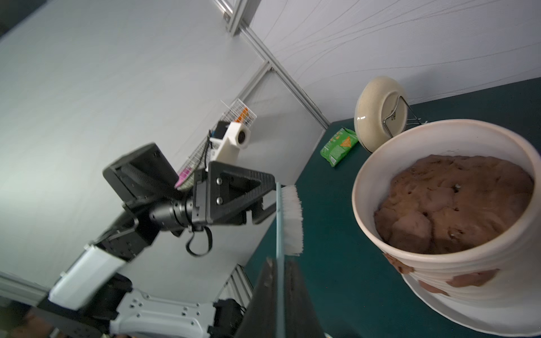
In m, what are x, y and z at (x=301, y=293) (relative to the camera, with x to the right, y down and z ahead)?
(0.010, 0.042, 0.067)

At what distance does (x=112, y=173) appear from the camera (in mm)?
240

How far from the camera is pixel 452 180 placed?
28.1 centimetres

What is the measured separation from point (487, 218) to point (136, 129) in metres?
0.854

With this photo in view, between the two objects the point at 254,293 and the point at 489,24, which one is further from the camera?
the point at 489,24

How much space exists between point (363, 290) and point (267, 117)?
0.653 m

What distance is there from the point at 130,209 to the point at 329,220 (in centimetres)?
47.7

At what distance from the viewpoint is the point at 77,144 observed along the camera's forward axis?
1.926 feet

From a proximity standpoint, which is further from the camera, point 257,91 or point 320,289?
point 257,91

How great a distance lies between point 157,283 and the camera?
687 millimetres

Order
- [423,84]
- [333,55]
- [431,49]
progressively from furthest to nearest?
1. [333,55]
2. [423,84]
3. [431,49]

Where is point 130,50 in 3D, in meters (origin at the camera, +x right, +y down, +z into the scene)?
(-0.467, -0.351, 0.619)

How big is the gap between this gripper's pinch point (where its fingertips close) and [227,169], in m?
0.150

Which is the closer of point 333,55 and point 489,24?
point 489,24

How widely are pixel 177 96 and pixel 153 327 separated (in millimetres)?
628

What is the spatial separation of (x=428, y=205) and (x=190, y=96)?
0.747 m

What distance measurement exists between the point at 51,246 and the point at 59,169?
219mm

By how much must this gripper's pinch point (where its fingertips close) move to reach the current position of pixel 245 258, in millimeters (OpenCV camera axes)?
(-120, 317, 712)

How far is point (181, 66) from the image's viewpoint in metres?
0.686

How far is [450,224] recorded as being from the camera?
24.7cm

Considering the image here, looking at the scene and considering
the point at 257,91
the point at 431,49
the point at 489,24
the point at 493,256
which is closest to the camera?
the point at 493,256

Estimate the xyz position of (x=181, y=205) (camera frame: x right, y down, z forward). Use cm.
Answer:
(-12.1, 4.8, 24.9)

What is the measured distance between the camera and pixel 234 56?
75.8 centimetres

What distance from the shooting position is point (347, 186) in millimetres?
587

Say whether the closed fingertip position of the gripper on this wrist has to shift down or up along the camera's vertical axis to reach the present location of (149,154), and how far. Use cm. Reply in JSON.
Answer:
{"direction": "up", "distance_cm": 6.4}

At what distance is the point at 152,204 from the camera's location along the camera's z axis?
264mm

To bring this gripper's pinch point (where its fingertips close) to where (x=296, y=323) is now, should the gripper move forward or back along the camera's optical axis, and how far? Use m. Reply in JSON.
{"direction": "back", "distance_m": 0.037}
